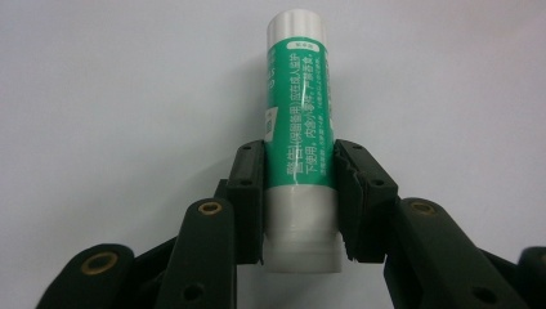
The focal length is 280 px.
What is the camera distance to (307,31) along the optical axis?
0.110m

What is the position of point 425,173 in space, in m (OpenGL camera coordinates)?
(0.070, -0.009, -0.127)

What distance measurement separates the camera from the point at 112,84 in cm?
14.6

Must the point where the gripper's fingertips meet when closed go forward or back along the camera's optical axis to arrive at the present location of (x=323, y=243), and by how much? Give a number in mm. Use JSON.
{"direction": "back", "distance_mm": 28}

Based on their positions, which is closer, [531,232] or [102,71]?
[531,232]

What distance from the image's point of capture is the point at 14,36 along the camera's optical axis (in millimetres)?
159

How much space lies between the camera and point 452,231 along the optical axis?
64mm

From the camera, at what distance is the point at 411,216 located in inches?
2.70

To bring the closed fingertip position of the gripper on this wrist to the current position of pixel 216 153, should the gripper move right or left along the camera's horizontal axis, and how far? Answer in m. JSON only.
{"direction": "left", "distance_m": 0.037}

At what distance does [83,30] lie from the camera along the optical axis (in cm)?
15.9

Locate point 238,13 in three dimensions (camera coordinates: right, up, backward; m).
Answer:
(-0.019, 0.081, -0.160)

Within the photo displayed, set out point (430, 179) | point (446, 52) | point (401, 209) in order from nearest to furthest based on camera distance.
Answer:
point (401, 209), point (430, 179), point (446, 52)

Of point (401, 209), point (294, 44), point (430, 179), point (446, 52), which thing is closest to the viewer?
point (401, 209)

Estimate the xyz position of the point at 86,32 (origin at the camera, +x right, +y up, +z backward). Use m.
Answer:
(-0.106, 0.070, -0.158)

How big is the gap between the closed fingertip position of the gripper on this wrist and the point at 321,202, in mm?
26

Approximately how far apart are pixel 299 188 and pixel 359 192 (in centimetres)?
2.0

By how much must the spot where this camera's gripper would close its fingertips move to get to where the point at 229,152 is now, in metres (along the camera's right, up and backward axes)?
(-0.031, 0.008, -0.020)

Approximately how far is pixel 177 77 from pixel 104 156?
0.053m

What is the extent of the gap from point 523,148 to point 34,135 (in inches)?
9.32

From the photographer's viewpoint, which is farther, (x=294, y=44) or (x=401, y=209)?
(x=294, y=44)

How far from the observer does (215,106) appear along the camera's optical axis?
0.140 meters

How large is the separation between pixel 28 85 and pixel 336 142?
16.3 centimetres

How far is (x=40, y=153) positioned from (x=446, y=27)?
221 mm

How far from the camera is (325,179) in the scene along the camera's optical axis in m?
0.092

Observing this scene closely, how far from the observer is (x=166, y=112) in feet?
0.459

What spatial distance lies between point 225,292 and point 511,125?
0.155 metres

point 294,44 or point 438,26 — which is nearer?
point 294,44
